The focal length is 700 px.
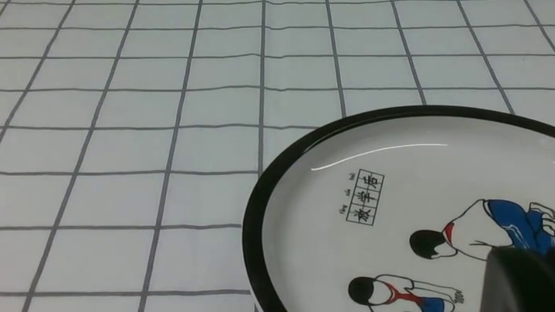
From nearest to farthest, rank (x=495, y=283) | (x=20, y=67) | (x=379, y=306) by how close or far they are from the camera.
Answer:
(x=495, y=283)
(x=379, y=306)
(x=20, y=67)

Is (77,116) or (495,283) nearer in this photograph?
(495,283)

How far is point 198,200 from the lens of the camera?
1.108 feet

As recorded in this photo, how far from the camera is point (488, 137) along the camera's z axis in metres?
0.352

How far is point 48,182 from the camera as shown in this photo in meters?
0.350

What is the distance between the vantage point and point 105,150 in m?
0.371

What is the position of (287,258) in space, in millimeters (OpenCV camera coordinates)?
(4, 43, 297)

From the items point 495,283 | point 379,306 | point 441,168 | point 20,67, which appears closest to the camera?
point 495,283

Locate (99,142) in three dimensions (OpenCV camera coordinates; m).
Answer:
(-0.096, -0.007, 0.377)

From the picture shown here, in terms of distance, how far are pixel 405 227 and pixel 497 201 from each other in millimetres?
48

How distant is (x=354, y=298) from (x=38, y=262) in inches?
5.39

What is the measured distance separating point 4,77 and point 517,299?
0.395 metres

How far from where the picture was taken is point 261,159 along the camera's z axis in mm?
363

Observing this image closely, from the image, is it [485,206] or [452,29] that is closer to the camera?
[485,206]

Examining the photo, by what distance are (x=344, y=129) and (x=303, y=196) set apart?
0.043 meters

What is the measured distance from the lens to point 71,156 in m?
0.368

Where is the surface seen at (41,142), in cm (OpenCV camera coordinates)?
(-12.8, -0.7, 37.8)

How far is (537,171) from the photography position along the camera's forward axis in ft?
1.110

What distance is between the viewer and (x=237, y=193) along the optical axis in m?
0.341

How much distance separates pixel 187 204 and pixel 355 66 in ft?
0.522

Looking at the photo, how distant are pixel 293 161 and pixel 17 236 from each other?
13.0 cm

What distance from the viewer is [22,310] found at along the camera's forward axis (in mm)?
286
